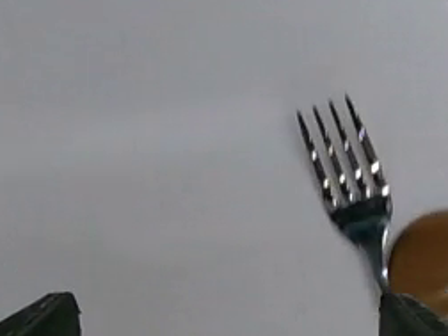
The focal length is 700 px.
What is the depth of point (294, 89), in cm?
27.9
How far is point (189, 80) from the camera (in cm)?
28.5
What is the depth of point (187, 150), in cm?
29.2
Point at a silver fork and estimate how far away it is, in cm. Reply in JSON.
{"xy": [358, 212], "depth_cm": 28.3}
